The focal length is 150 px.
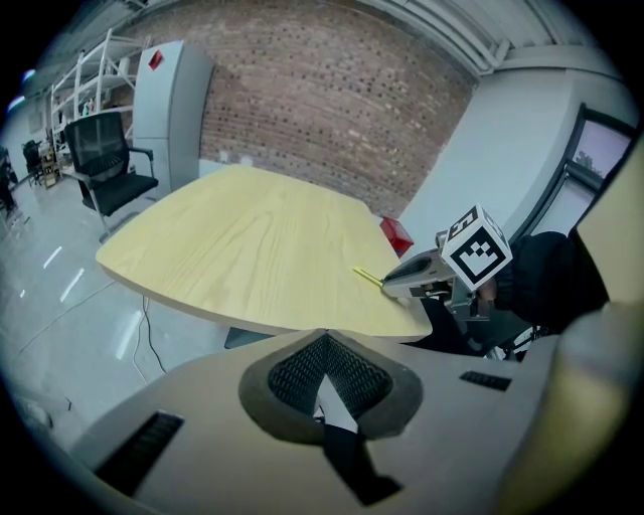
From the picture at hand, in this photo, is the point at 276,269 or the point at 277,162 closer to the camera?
the point at 276,269

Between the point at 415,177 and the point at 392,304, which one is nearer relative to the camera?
the point at 392,304

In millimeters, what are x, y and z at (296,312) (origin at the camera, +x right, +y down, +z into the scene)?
(-35, 71, 180)

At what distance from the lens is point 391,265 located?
34.3 cm

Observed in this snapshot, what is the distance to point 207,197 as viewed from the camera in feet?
0.925

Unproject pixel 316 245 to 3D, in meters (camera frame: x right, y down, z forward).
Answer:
(-0.016, -0.019, 0.292)

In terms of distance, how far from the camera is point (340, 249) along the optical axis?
311 millimetres

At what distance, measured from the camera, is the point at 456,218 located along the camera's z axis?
3.452 feet

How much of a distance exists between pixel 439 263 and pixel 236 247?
309 millimetres

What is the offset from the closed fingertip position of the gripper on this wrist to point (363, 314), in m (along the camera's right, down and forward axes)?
(0.050, 0.034, 0.103)

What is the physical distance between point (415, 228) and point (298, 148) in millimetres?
1515

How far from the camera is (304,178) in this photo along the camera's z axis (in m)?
1.548

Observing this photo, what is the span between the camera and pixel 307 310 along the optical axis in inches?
7.38

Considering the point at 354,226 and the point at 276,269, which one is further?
the point at 354,226

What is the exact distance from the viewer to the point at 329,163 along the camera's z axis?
144.0cm

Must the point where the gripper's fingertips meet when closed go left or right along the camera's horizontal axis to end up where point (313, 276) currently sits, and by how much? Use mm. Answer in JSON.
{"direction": "left", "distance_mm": 25}

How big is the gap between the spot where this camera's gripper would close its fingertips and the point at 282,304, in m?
0.094

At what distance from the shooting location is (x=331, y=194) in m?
0.568

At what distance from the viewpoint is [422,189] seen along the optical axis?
1.524 m

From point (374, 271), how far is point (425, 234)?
144.6cm

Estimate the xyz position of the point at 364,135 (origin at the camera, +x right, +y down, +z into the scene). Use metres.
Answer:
(0.396, -1.189, 1.238)

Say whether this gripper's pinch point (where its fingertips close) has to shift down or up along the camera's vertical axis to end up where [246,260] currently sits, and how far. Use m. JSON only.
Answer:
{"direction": "up", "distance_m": 0.047}

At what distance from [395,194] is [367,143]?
2.234ft

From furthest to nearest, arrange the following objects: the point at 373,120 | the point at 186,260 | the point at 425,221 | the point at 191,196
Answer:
the point at 425,221
the point at 373,120
the point at 191,196
the point at 186,260

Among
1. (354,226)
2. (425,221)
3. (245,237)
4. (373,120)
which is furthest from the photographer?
(425,221)

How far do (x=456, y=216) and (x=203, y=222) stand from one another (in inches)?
63.75

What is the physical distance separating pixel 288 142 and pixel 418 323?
1.721m
